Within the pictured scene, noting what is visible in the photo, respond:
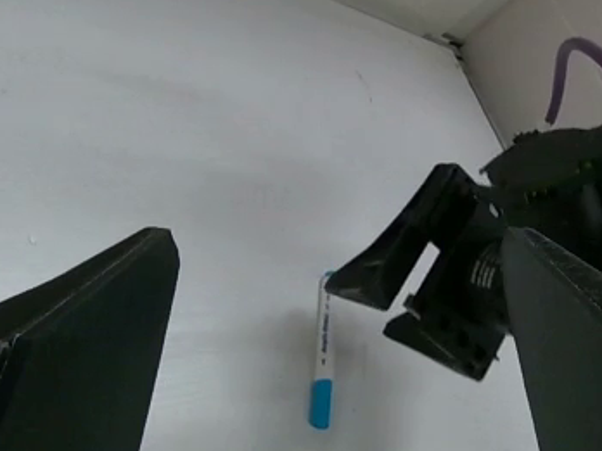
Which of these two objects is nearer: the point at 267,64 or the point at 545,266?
the point at 545,266

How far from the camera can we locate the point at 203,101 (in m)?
0.535

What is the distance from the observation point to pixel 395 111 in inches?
29.01

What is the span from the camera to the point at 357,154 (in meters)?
0.643

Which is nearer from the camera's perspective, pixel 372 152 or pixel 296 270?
pixel 296 270

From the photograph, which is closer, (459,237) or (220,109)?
(459,237)

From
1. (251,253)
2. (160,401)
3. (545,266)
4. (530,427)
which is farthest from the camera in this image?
(530,427)

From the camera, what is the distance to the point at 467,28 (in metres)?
0.974

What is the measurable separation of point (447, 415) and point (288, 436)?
0.532 feet

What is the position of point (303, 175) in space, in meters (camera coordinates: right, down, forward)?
(0.003, -0.043, 0.570)

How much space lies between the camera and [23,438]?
90 mm

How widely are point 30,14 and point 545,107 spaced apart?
0.697m

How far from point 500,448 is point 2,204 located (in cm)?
41.6

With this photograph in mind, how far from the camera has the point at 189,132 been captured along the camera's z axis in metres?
0.508

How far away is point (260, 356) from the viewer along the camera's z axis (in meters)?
0.445

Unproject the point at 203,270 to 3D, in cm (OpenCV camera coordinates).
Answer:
(-6.2, 2.8, 45.1)

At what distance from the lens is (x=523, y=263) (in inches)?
5.09

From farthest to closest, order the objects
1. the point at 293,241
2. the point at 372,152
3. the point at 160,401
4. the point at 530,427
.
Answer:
the point at 372,152
the point at 530,427
the point at 293,241
the point at 160,401

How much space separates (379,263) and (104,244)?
166mm

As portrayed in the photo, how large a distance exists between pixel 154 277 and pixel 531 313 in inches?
2.90

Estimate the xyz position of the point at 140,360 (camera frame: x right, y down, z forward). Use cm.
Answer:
(-3.0, 2.5, 13.2)

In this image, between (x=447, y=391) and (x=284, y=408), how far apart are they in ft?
0.561

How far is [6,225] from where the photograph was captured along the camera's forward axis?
1.245ft
